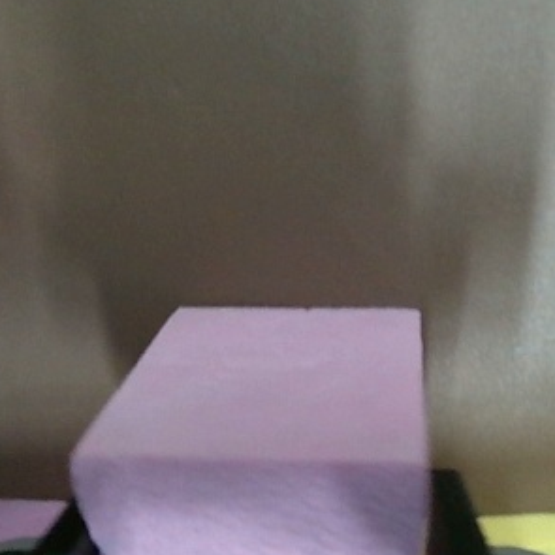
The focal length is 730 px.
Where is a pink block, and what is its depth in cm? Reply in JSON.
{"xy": [249, 476], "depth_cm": 12.0}
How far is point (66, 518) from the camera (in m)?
0.132
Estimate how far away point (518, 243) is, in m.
0.165
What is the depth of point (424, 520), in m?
0.121
